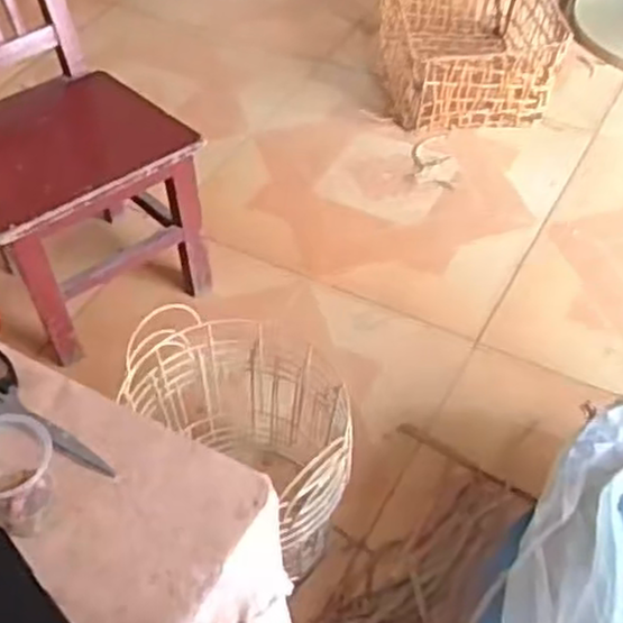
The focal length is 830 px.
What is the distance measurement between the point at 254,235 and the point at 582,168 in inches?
24.50

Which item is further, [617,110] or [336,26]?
[336,26]

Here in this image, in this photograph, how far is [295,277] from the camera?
1349 mm

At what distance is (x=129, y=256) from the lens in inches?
47.79

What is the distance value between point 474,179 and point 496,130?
14.7 centimetres

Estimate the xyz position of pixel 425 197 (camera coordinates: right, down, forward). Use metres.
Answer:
(0.203, -0.204, 1.513)

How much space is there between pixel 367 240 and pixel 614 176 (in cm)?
49.2

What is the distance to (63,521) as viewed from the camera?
24.72 inches

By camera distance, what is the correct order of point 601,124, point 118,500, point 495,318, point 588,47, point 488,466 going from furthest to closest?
point 588,47 > point 601,124 > point 495,318 > point 488,466 > point 118,500

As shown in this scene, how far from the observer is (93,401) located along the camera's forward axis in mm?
707

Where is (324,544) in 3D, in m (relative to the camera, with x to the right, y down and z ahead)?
(0.016, 0.291, 1.040)

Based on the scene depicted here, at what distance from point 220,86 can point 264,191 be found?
0.338m

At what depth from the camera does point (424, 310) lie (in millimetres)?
1361

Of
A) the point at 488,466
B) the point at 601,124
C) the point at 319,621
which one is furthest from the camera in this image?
the point at 601,124

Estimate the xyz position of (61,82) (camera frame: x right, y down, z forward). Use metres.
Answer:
(-0.396, -0.363, 1.300)

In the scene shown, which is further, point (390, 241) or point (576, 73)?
point (576, 73)

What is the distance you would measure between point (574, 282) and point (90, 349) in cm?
77.7

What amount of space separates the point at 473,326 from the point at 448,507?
1.124ft

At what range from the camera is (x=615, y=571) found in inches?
31.35

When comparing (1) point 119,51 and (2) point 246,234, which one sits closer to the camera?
(2) point 246,234

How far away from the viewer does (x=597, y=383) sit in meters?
1.241

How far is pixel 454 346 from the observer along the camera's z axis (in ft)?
4.331

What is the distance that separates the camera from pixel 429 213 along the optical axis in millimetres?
1486
